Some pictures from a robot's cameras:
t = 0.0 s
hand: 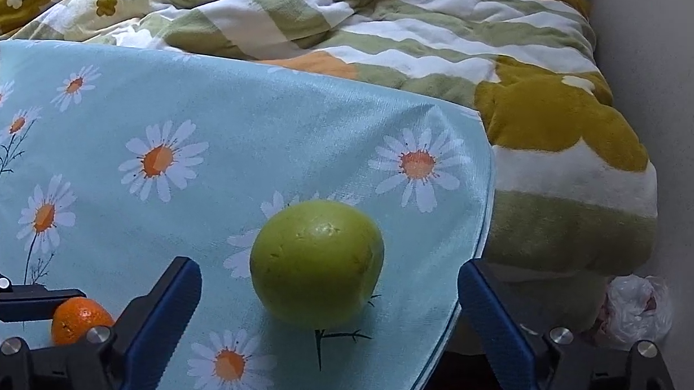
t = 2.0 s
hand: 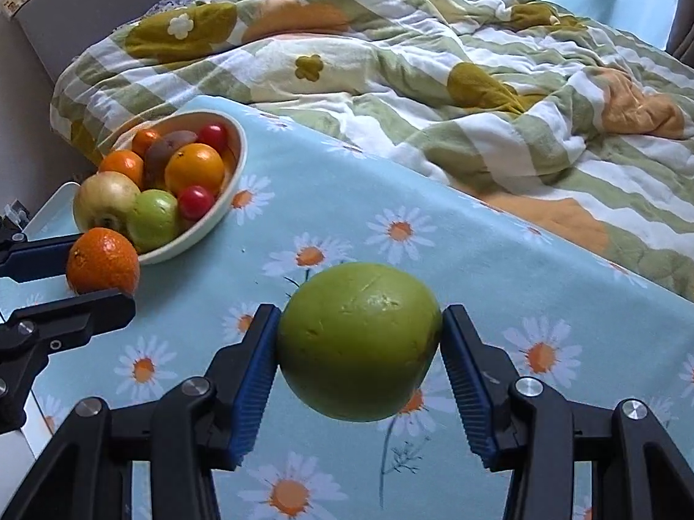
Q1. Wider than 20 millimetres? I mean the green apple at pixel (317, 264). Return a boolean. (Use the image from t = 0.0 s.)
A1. true

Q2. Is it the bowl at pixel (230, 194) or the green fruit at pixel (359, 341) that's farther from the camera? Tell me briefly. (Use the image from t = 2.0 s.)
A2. The farther one is the bowl.

